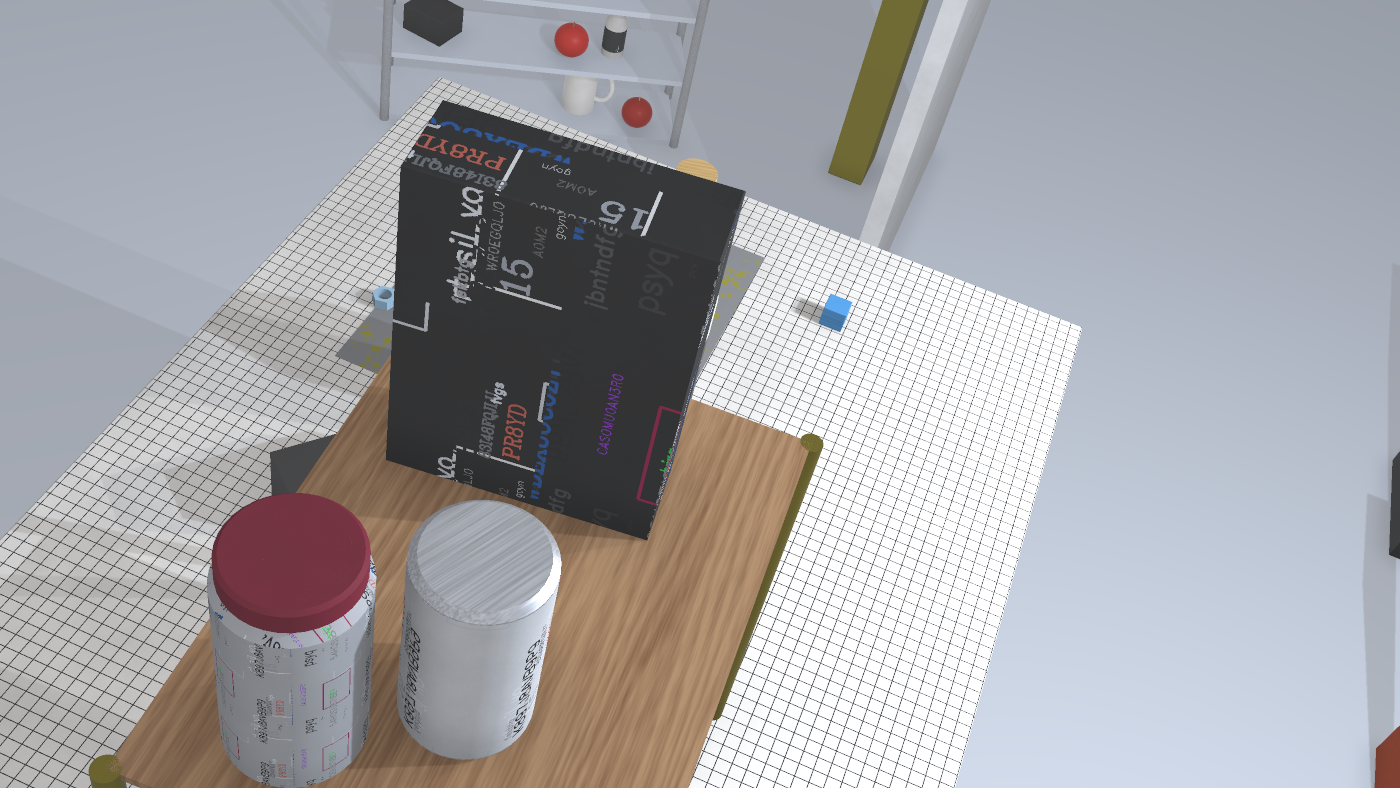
What's the distance to the can at column 475, row 627 from the camera position?
=> Approx. 61.6cm.
So how far away from us is the cube at column 835, row 312 in this picture?
=> Approx. 139.9cm.
I'd like the distance from the camera to the jar at column 292, row 637.
=> Approx. 58.7cm.
Give me the range from the camera to the nut at column 383, row 302.
=> Approx. 131.4cm.
i need the depth for the point at column 529, row 375
=> Approx. 73.9cm.
i need the depth for the point at column 1229, row 727
=> Approx. 232.3cm.
